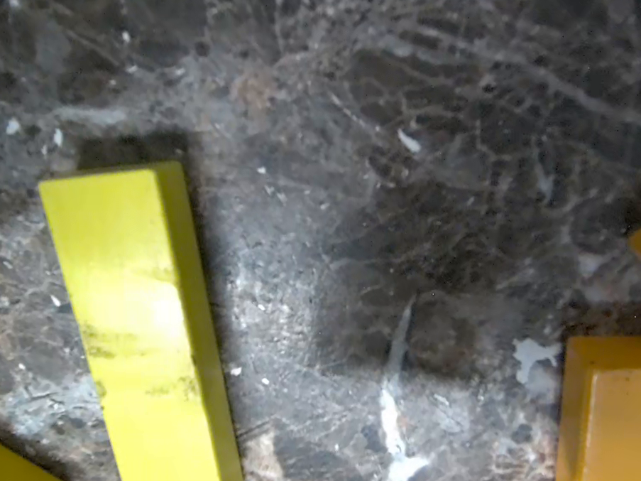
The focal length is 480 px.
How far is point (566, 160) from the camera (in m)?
0.105
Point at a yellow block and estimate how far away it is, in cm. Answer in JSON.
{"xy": [121, 224], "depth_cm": 10.6}
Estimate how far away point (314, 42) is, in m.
0.103
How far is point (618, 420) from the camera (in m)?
0.107
